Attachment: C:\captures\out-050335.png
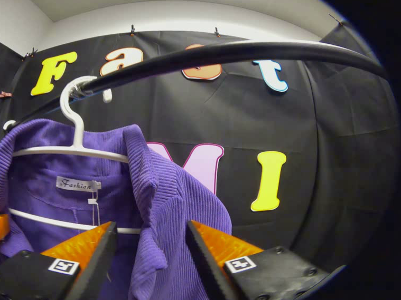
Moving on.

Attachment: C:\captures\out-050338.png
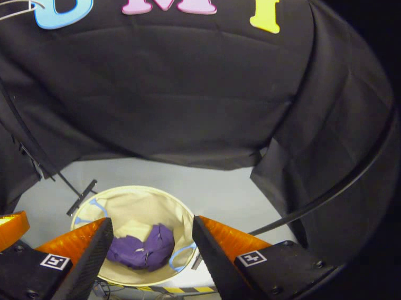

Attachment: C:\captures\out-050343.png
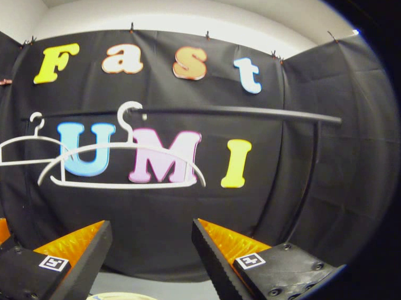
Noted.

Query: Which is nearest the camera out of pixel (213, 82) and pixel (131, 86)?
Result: Looks like pixel (131, 86).
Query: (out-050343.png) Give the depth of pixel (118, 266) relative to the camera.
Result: 83.1 cm from the camera.
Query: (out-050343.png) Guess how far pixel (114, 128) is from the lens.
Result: 74.0 cm.
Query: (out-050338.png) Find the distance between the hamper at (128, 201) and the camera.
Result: I'd say 56.9 cm.
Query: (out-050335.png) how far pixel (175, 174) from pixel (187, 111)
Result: I'd say 55.1 cm.
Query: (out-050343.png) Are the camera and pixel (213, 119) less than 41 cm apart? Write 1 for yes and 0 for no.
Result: 0
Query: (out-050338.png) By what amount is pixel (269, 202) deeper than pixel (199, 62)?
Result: Around 53.9 cm, I think.
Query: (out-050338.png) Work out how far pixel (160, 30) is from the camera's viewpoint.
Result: Maybe 47.0 cm.
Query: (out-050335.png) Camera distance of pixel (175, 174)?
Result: Pixel (175, 174) sits about 16.5 cm away.
